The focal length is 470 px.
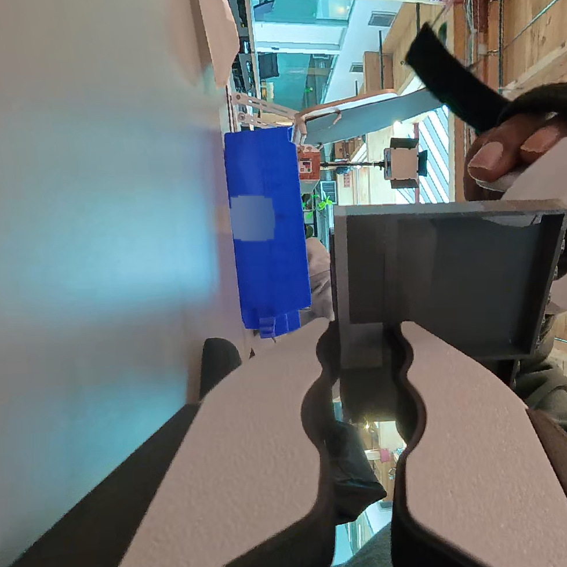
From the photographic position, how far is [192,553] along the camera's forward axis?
0.06 m

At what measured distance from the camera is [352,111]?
1144 mm

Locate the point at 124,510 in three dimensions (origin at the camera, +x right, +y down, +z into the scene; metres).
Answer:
(-0.024, 0.035, 0.072)

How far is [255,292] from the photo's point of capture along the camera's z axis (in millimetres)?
699

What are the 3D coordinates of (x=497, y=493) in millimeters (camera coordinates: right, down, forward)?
(34, 34, 66)

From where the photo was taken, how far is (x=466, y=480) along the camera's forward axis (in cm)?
6.9

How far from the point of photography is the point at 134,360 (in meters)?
0.17

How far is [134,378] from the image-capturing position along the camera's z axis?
164 mm

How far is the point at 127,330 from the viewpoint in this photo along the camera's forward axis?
165mm

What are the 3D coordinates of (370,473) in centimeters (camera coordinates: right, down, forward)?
(26.1, 57.5, 129.4)

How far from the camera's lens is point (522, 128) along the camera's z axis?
0.603ft

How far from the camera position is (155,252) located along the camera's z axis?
218 mm
